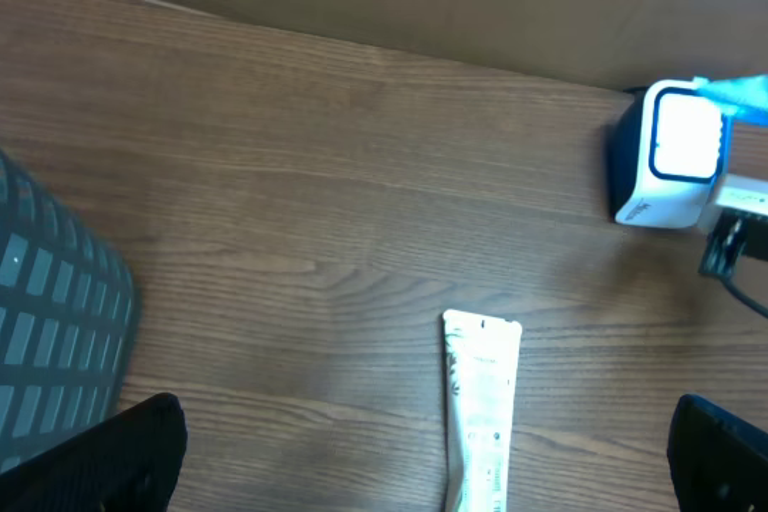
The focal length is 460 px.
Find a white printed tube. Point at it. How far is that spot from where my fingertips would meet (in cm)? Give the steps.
Where the fingertips would meet: pixel (416, 420), depth ≈ 9.5 cm
White printed tube: pixel (482, 336), depth ≈ 41.9 cm
Ahead = object depth - fingertip depth = 41.9 - 9.5 = 32.4 cm
Right of the fingertips ≈ 5.7 cm
Down from the fingertips ≈ 3.8 cm
Total distance = √(ahead² + right² + down²) = √(32.4² + 5.7² + 3.8²) = 33.1 cm
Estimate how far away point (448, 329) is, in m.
0.419
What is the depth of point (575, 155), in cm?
49.8
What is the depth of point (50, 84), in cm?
46.1
